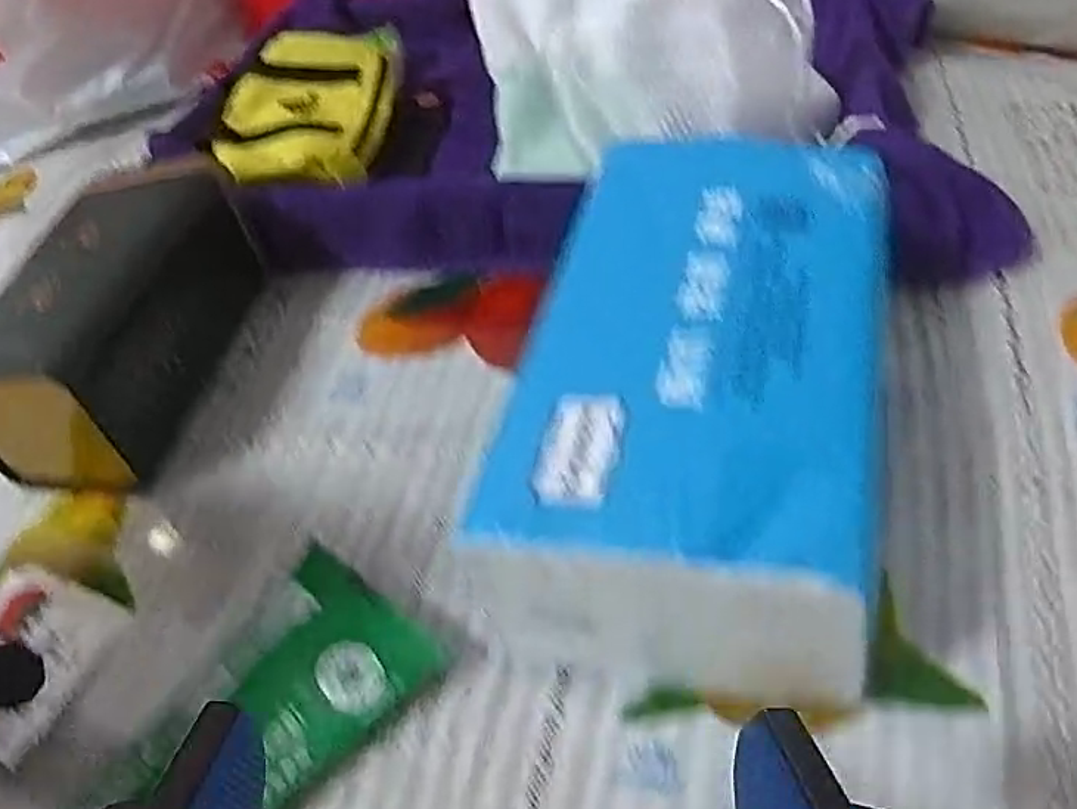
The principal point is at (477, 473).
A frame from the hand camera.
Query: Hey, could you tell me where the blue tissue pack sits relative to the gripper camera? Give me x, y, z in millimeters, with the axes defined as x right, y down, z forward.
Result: 35, 5, 180
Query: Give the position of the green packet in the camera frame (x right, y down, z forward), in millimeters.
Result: -45, 45, 233
